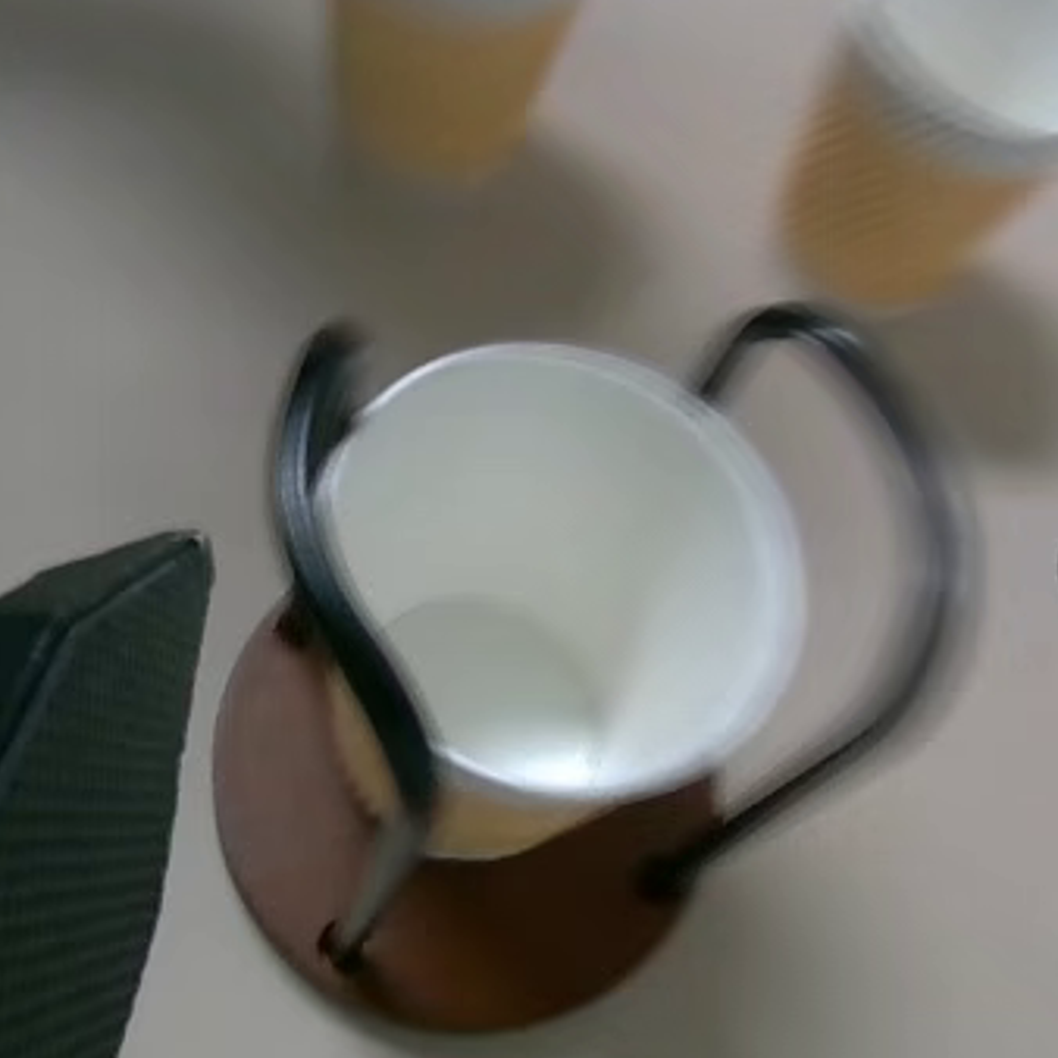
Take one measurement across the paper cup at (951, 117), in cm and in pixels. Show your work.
Actual span ≈ 6.7 cm
Edges: (846, 1), (1025, 198)
Span in pixels = sqrt((1025 - 846)^2 + (198 - 1)^2) = 266 px
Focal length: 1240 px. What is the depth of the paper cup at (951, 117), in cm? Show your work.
Distance = focal length * actual span / span in pixels = 1240 * 6.7 / 266 = 31.2 cm
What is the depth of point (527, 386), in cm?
20.6
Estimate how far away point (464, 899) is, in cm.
24.1
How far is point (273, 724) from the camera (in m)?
0.250
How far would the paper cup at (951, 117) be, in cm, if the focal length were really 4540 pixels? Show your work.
Distance = focal length * actual span / span in pixels = 4540 * 6.7 / 266 = 114.4 cm
